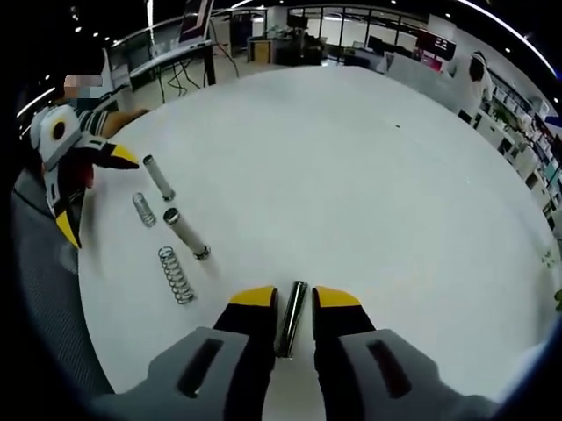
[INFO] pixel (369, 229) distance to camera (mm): 164
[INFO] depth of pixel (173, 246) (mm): 150
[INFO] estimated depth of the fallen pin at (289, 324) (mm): 111
